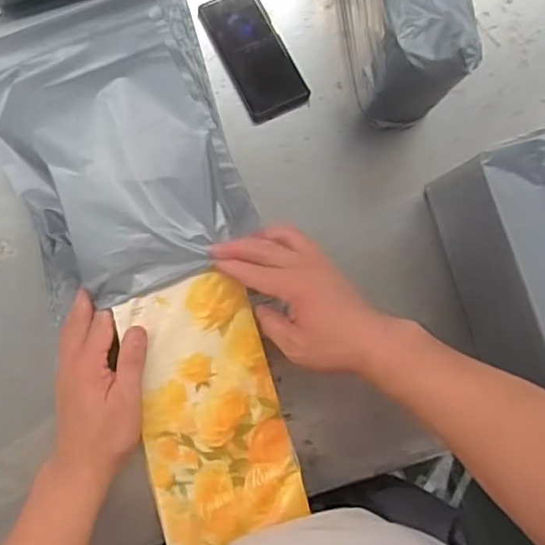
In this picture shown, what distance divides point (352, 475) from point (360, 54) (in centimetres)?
46.1

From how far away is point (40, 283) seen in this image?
63.9 centimetres

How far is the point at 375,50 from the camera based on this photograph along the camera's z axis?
0.626 m

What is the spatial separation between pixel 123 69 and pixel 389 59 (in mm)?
278

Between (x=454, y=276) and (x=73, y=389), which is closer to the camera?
(x=73, y=389)

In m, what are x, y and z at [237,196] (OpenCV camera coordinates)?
(-0.040, -0.088, 0.662)

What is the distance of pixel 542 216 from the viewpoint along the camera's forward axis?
1.887 ft

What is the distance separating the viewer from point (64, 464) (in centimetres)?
50.3

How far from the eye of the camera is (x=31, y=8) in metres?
0.655

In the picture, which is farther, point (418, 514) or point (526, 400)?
point (418, 514)

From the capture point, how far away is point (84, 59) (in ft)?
1.974

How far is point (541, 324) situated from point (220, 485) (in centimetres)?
31.7

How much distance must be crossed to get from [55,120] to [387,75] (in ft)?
1.152

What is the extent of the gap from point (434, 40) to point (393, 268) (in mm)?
262

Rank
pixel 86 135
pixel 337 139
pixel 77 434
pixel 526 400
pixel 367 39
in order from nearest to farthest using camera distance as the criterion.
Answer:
pixel 526 400
pixel 77 434
pixel 86 135
pixel 367 39
pixel 337 139

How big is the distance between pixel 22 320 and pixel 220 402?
24.4cm

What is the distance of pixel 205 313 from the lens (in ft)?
1.850

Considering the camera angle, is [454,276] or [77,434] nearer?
[77,434]

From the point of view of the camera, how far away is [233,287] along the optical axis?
0.567 metres

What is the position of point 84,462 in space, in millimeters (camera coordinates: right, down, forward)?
(-157, 153, 503)

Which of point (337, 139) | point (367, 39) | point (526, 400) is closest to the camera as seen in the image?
point (526, 400)

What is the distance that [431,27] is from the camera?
0.568 metres

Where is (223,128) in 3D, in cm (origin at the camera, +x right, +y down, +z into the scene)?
(-5.8, -17.3, 68.0)
